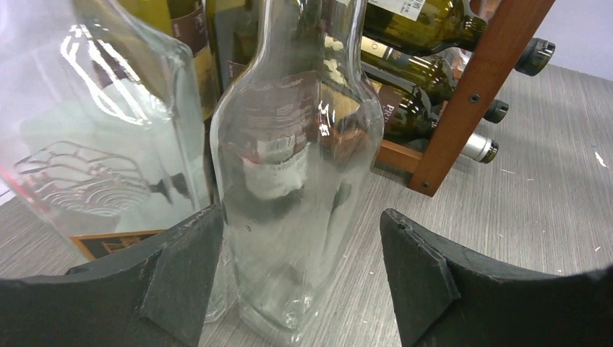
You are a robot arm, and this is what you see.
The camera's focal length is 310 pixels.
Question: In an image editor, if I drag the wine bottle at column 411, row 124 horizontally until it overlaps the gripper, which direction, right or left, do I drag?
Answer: left

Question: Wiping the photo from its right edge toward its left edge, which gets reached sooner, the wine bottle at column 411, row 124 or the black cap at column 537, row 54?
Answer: the black cap

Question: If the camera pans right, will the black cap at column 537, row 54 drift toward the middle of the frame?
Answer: yes

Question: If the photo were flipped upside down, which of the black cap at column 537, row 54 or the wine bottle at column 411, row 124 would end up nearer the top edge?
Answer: the wine bottle

